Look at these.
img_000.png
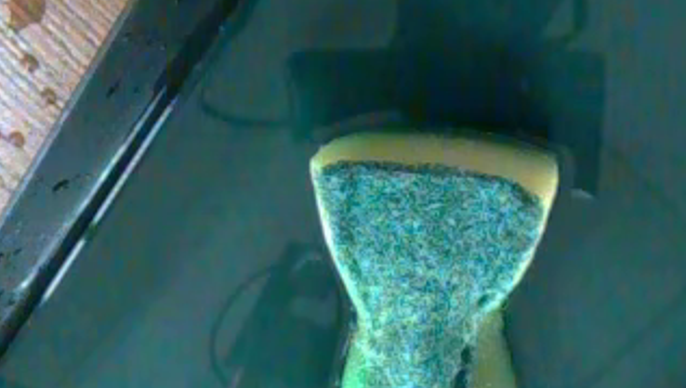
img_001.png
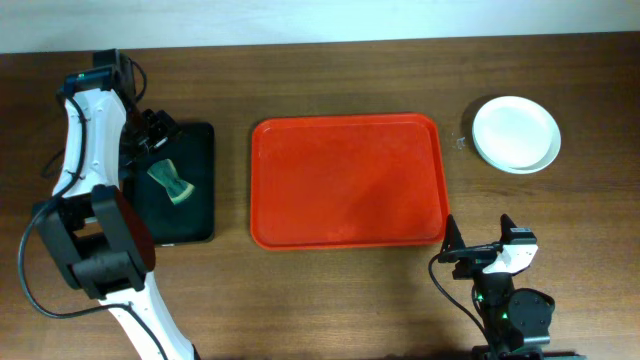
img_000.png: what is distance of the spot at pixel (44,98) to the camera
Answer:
18.3 cm
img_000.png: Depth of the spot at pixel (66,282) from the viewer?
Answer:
19.7 cm
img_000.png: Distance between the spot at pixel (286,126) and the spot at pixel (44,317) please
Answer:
8.7 cm
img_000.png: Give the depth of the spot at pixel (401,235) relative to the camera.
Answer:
14.8 cm
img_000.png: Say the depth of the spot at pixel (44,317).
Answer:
20.2 cm
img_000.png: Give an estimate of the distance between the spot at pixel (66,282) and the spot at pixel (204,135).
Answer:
5.8 cm
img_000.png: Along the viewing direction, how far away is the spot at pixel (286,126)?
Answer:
17.5 cm
